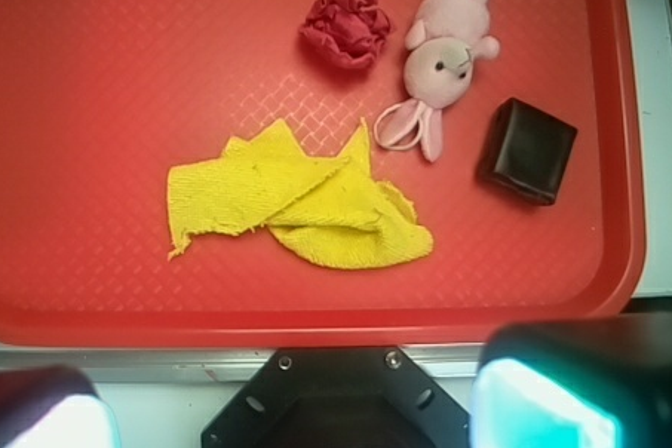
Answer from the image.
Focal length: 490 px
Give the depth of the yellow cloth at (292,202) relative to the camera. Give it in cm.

27.0 centimeters

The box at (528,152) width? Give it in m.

0.045 meters

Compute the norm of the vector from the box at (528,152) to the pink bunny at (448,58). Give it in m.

0.067 meters

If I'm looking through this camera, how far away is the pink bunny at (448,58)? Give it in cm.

25.4 centimeters

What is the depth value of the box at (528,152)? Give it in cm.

26.4 centimeters

